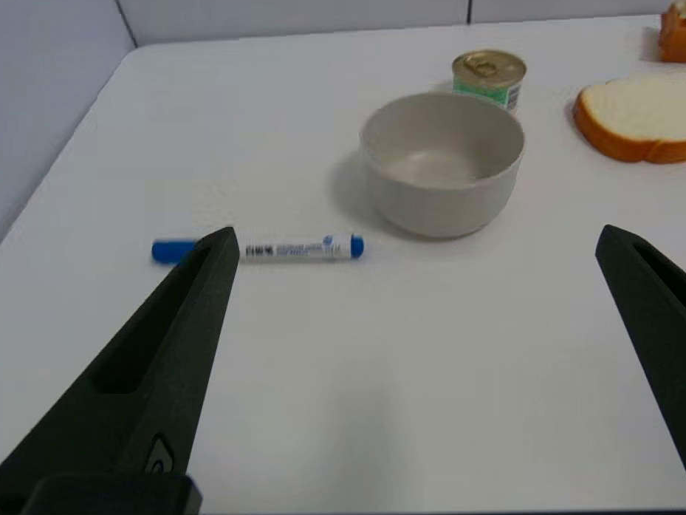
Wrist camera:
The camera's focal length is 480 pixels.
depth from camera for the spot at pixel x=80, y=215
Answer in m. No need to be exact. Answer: 0.39
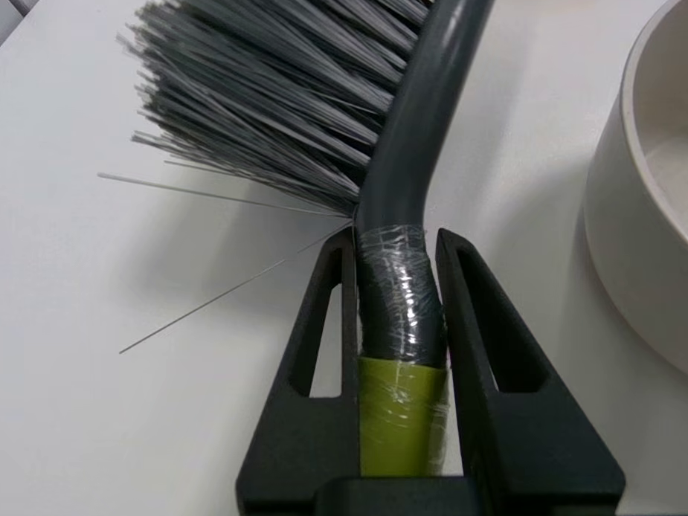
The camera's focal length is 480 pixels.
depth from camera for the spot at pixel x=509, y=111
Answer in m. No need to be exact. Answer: 0.18
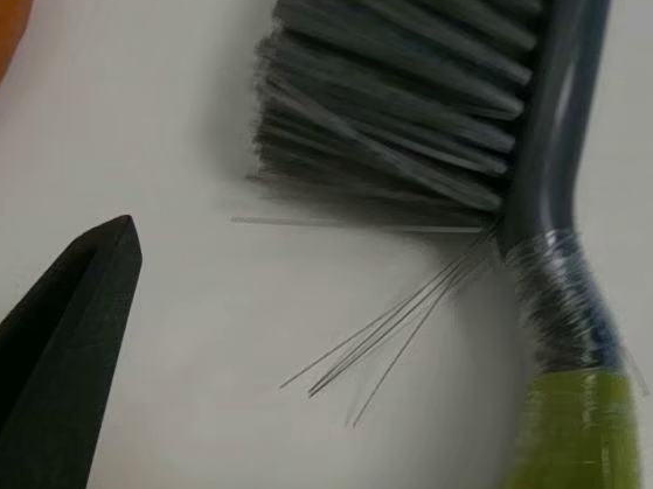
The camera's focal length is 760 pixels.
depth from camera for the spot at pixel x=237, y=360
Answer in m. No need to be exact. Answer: 0.18
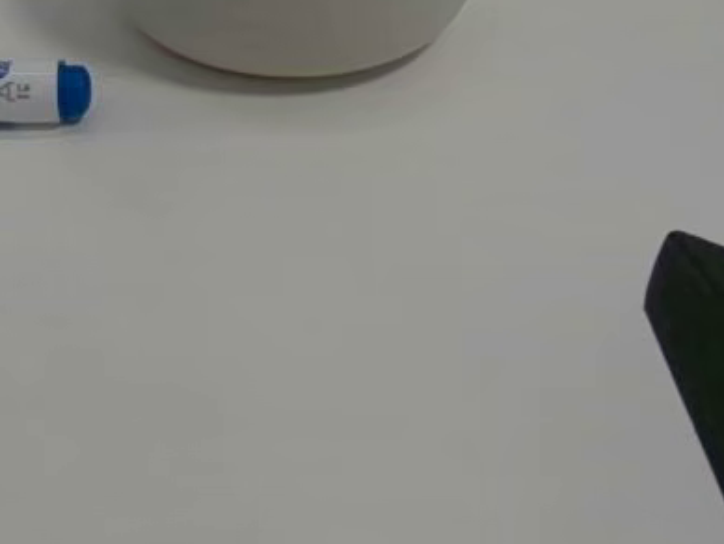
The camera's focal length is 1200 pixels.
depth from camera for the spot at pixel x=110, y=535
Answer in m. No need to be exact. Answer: 0.21
